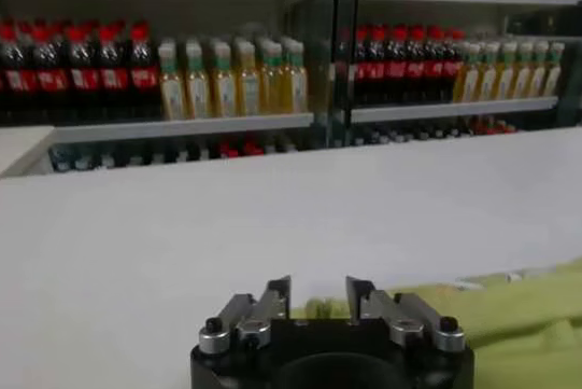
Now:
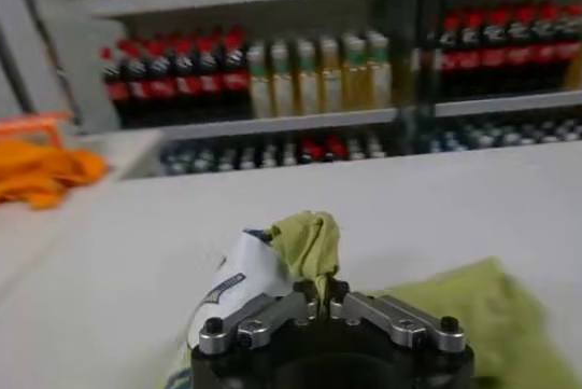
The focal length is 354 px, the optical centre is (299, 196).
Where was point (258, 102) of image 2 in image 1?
[170, 102]
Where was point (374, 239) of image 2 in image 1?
[329, 226]
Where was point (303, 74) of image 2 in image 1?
[220, 75]
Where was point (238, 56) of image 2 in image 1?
[146, 51]
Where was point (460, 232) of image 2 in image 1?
[408, 214]
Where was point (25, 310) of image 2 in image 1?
out of view
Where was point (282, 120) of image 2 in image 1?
[197, 122]
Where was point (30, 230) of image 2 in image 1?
out of view
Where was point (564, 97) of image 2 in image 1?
[453, 108]
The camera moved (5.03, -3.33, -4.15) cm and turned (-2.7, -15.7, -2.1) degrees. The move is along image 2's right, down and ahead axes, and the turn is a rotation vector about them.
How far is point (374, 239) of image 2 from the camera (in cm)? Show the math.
Same point in image 1: (329, 226)
Lens distortion: small
With the camera's turn undone = (329, 226) rotated by (2.7, 15.7, 2.1) degrees = (430, 214)
Disparity in x = 430 − 374 = 56 px
Pixels from centre = 430 − 299 = 131 px
Depth = (focal length × move right − pixels from centre × move ahead) / disparity = (354 × 5.03 − 131 × (-4.15)) / 56 = (1780.62 − (-543.65)) / 56 = 2324.27 / 56 = 41.5 cm
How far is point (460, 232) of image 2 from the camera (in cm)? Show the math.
Same point in image 1: (408, 214)
Lens distortion: small
With the camera's turn undone = (408, 214) rotated by (2.7, 15.7, 2.1) degrees = (526, 205)
Disparity in x = 526 − 460 = 66 px
Pixels from centre = 526 − 299 = 227 px
Depth = (focal length × move right − pixels from centre × move ahead) / disparity = (354 × 5.03 − 227 × (-4.15)) / 66 = (1780.62 − (-942.05)) / 66 = 2722.67 / 66 = 41.3 cm
